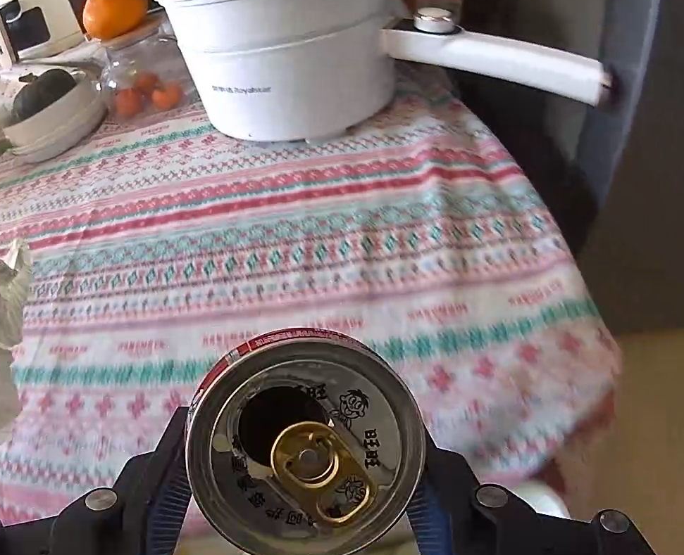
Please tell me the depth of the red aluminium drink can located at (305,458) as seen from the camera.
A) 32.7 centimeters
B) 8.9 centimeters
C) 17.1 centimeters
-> B)
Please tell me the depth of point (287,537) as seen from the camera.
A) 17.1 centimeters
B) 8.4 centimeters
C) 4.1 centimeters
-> B)
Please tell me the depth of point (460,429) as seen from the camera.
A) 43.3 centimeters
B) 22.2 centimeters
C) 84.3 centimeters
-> B)
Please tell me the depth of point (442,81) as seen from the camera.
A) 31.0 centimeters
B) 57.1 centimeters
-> B)
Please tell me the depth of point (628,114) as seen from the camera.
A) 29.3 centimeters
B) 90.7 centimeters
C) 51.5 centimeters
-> A)
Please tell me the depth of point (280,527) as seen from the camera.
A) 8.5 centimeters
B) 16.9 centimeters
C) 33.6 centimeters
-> A)
